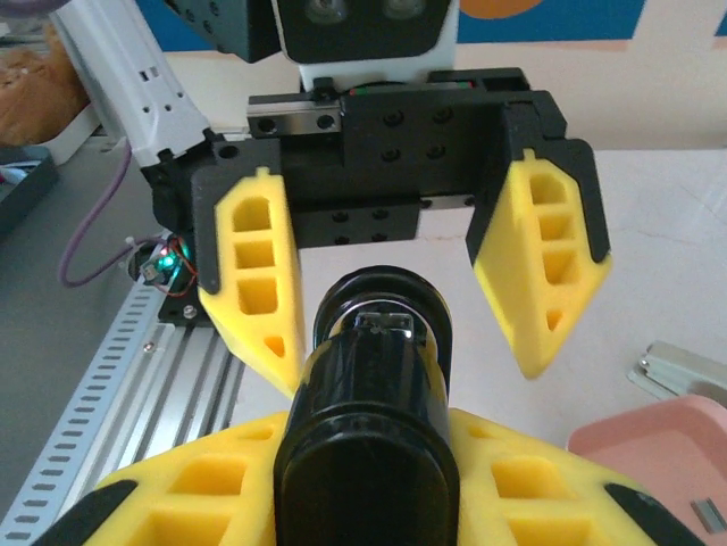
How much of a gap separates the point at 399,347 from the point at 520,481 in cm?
2.9

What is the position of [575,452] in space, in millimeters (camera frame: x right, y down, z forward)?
(163, 136, 337)

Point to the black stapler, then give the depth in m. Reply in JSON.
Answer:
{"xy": [364, 422], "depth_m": 0.061}

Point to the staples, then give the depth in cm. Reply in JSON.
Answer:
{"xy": [705, 514], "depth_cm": 31.2}

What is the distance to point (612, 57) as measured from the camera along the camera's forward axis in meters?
0.633

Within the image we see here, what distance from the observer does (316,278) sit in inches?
19.51

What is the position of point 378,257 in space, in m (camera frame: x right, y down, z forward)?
(0.020, -0.018, 0.514)

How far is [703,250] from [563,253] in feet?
1.630

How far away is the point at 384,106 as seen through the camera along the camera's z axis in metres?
0.139

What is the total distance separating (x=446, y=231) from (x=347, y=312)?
17.70 inches

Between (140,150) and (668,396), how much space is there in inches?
19.77

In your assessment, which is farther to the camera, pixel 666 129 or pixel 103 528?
pixel 666 129

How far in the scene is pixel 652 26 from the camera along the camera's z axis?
0.603 metres

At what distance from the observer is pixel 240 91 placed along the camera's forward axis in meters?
0.695

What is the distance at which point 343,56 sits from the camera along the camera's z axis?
0.414 ft

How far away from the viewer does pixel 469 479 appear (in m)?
0.065

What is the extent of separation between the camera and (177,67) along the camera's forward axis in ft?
2.207

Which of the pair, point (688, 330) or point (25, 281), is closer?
point (688, 330)

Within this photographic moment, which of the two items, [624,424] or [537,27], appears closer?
[624,424]
